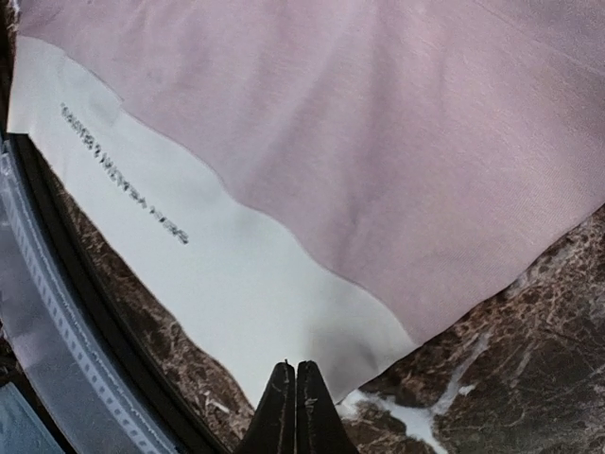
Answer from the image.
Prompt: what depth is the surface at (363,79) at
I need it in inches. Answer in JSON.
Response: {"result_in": 3.2}

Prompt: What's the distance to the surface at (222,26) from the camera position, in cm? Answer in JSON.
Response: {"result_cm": 9.6}

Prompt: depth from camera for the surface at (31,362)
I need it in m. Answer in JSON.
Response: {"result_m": 0.351}

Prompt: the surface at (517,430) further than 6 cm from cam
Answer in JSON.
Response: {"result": true}

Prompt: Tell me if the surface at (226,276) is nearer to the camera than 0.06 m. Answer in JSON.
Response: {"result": false}

